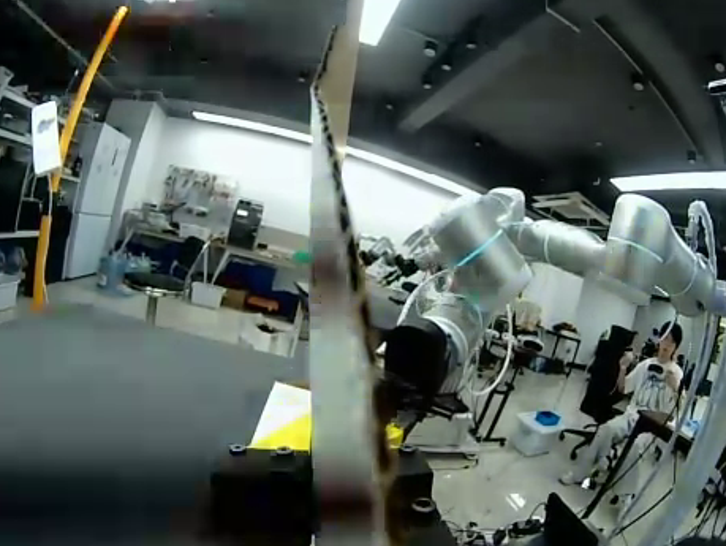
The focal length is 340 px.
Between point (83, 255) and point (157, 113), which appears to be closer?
point (83, 255)

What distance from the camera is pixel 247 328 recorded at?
238.1cm

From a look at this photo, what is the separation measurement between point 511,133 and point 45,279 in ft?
19.955

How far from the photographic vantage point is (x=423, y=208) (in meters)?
5.353

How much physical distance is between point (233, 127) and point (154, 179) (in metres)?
1.477

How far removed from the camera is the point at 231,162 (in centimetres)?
458.6

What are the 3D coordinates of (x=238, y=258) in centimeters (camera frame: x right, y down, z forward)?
(-169.0, -21.0, 432.8)

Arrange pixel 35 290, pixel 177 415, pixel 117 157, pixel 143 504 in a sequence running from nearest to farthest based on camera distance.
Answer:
pixel 143 504 < pixel 177 415 < pixel 35 290 < pixel 117 157

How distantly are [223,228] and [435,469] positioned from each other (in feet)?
13.821

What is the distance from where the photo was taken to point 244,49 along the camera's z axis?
10.931ft

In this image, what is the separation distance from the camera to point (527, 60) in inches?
97.23

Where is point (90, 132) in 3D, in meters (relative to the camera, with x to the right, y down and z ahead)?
(-3.089, -1.750, 2.686)

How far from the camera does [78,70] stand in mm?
2470

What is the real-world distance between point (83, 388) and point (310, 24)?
3693 millimetres

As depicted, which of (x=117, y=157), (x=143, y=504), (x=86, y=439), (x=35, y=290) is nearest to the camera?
(x=143, y=504)

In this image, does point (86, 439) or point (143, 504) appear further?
point (86, 439)

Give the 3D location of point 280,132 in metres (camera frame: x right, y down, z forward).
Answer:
(-1.168, -2.114, 4.559)

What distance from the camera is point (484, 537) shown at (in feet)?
3.349

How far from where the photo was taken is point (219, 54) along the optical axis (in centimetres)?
343.6

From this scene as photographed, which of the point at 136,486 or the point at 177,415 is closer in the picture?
the point at 136,486

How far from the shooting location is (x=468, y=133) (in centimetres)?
459.1

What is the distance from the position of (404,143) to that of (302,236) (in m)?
2.091

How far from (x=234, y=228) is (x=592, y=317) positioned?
6.538 meters
